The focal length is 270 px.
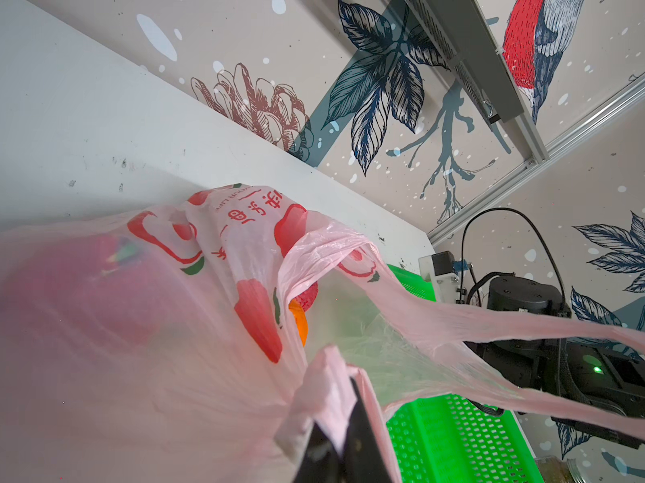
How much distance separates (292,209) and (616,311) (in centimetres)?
81.8

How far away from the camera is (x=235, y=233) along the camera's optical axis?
0.702 feet

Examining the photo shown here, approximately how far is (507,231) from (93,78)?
101.5cm

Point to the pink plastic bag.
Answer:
(122, 335)

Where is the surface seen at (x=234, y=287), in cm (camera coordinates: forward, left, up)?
(18.5, 5.8, -2.8)

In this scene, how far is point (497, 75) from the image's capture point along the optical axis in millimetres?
414

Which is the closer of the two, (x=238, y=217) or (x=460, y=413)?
(x=238, y=217)

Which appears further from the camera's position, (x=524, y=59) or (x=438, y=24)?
(x=524, y=59)

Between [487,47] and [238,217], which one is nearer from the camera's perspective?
[238,217]

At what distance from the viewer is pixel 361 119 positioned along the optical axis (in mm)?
626

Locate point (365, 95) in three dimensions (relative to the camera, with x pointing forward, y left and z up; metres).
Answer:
(0.584, -0.097, 0.299)

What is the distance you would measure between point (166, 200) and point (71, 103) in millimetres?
148

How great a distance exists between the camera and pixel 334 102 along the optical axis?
1.912ft

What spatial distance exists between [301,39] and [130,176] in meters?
0.359

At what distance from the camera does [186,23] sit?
0.438 metres

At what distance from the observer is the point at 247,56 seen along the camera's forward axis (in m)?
0.488

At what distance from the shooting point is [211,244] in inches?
8.31

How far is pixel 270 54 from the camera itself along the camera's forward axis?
1.620 feet
